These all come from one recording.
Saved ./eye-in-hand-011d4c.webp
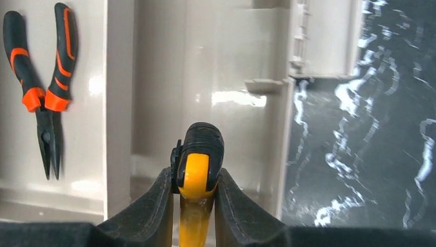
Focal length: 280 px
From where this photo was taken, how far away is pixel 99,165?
It's 254mm away.
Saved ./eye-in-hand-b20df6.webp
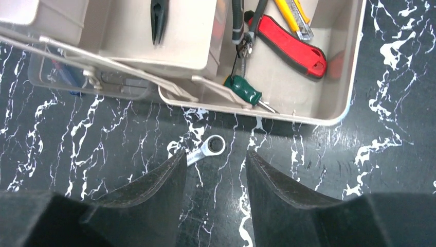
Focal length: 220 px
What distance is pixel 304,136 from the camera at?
330mm from the camera.
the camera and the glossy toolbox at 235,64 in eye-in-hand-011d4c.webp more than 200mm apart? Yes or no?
Yes
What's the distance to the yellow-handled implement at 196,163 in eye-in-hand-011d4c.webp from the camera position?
Depth: 119mm.
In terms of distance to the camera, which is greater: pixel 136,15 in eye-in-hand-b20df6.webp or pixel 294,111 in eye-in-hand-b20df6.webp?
Pixel 294,111 in eye-in-hand-b20df6.webp is deeper.
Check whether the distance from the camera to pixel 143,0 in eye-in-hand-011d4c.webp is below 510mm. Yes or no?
Yes
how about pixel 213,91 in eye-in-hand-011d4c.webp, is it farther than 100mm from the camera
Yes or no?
Yes
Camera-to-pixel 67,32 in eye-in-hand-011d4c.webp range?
Somewhere near 243mm.
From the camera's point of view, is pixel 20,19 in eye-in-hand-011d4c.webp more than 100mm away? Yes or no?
Yes
